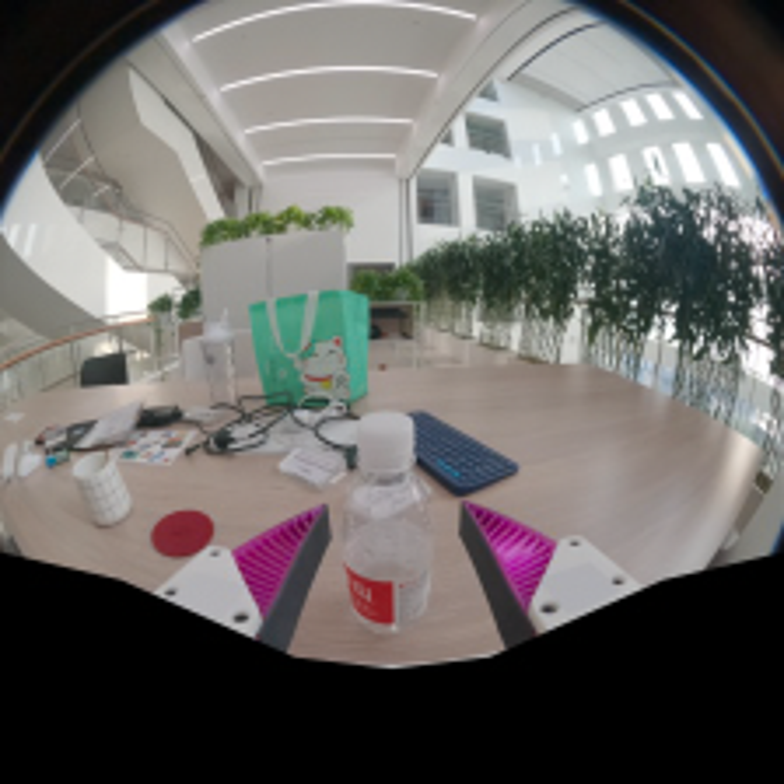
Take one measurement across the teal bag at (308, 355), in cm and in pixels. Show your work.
Real size ≈ 21.8 cm
Edge pixels: (308, 292), (308, 393)
Size in pixels = 393 - 292 = 101 px
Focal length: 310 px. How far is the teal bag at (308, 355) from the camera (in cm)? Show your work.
Distance = focal length × real size / size in pixels = 310 × 21.8 / 101 = 66.9 cm
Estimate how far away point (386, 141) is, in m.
4.993
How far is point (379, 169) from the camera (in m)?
6.147
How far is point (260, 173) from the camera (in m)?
5.493
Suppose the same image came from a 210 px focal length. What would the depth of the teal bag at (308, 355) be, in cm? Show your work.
Distance = focal length × real size / size in pixels = 210 × 21.8 / 101 = 45.3 cm
